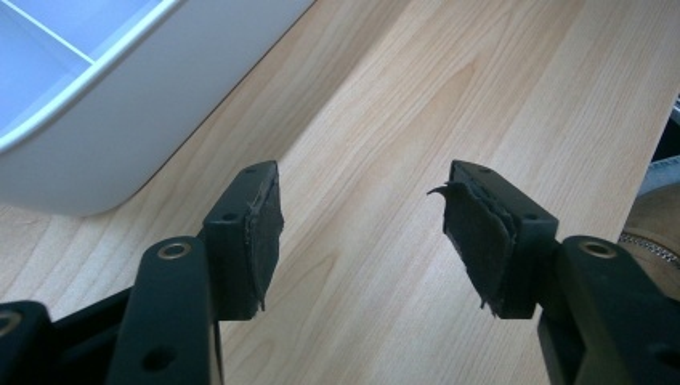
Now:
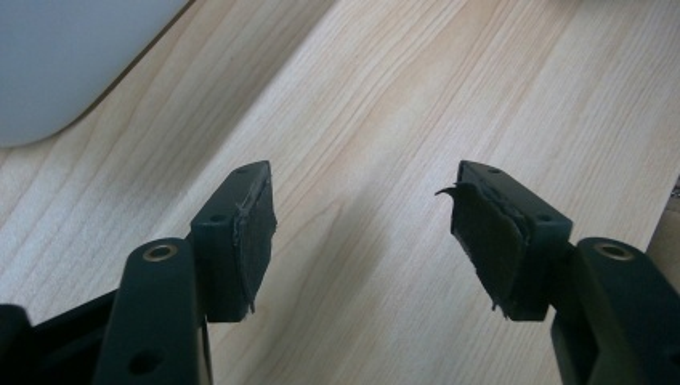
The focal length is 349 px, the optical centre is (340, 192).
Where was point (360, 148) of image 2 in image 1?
[349, 212]
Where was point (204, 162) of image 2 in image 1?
hidden
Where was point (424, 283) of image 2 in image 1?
[401, 323]
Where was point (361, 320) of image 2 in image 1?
[349, 353]
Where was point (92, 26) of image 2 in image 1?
[154, 133]
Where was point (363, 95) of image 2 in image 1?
[352, 169]
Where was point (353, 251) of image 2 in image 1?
[343, 295]
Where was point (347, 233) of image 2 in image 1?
[338, 281]
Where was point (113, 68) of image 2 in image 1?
[163, 155]
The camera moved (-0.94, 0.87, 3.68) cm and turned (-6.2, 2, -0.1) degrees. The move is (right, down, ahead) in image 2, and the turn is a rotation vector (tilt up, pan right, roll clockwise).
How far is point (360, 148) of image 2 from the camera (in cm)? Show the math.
Same point in image 1: (349, 212)
Lens distortion: small
Corrected for the turn = (349, 212) rotated by (6.2, -2, 0.1) degrees = (337, 174)
Disparity in y = 174 - 148 = 26 px
Pixels from centre = 174 - 192 = -18 px
Depth = (focal length * move down - pixels from centre * move ahead) / disparity = (349 * 0.87 - (-18) * 3.68) / 26 = (303.63 - (-66.24)) / 26 = 369.87 / 26 = 14.2 cm
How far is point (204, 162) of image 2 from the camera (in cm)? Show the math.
Same point in image 1: hidden, so can't triangulate
Depth by eye ~ 13.1 cm
